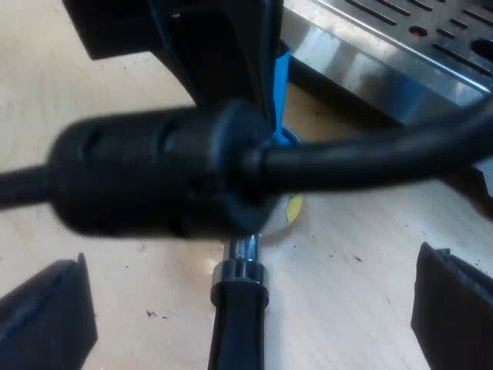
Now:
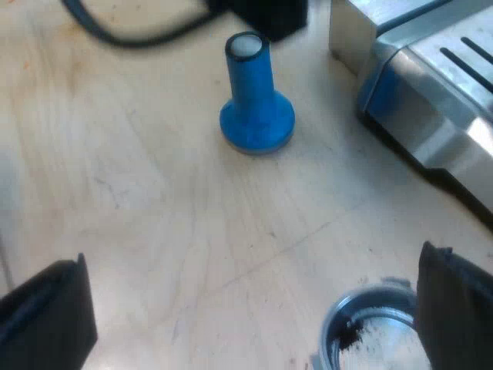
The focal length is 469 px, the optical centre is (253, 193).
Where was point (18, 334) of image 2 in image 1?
on the gripper
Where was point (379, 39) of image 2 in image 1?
out of view
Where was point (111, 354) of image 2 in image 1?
out of view
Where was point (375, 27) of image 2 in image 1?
out of view
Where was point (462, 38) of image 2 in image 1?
out of view
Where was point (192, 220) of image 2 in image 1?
[46, 119]
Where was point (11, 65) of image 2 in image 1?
out of view
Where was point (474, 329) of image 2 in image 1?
on the gripper
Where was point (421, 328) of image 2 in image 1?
on the gripper
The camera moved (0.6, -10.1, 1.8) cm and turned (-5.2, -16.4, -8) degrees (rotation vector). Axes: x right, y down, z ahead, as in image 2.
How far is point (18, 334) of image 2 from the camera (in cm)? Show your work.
Same point in image 1: it moves with the camera, so can't triangulate
Depth by eye: about 7.5 cm
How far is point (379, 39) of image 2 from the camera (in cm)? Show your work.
Same point in image 1: out of view, so can't triangulate
Depth by eye: about 28.5 cm
